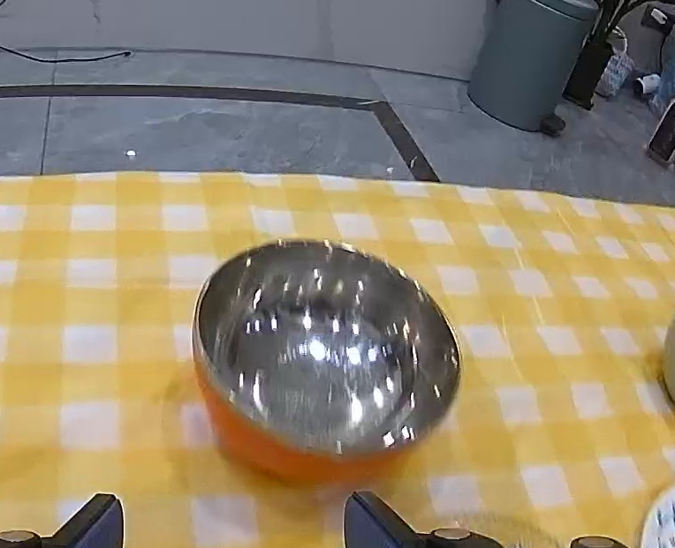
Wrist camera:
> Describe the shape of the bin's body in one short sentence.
The bin's body is roughly cylindrical.
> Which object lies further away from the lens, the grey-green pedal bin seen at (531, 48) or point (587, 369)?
The grey-green pedal bin seen at (531, 48).
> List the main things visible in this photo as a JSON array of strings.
["metal bowl with an orange outside", "yellow and white checked tablecloth", "grey-green pedal bin", "grey tiled floor", "black cable", "dark gripper fingers"]
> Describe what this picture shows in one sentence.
A shiny metal bowl with an orange outside sits tilted on a yellow and white checked tablecloth, with gripper fingers at the bottom edge and a pedal bin on the grey floor behind.
